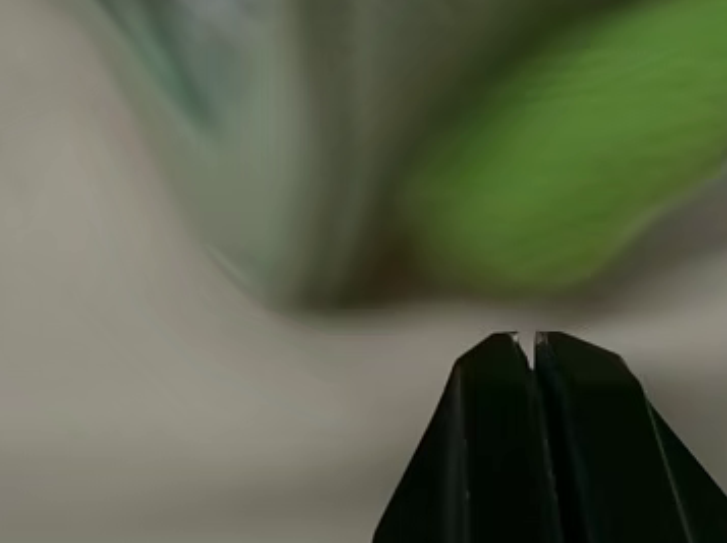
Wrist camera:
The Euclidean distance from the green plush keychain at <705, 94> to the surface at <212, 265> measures 7.3 cm.
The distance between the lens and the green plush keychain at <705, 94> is 8.5 cm.
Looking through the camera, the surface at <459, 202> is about 9.4 cm away.
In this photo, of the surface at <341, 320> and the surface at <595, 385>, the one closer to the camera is the surface at <595, 385>.
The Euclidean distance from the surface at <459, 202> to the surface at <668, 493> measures 4.3 cm.
